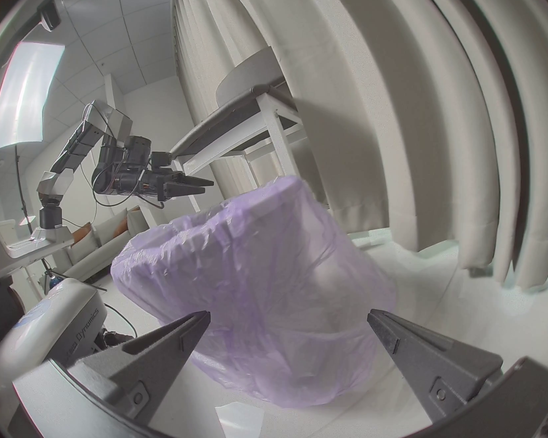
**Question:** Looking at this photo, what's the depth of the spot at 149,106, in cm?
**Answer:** Depth: 239.4 cm.

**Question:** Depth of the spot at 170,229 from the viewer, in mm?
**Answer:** The depth is 238 mm.

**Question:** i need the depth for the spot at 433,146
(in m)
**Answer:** I'd say 0.208 m.

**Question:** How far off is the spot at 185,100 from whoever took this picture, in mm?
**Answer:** Roughly 2562 mm.

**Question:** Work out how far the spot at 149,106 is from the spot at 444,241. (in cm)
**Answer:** I get 396.5 cm.

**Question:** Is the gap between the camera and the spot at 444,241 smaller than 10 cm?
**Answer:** no

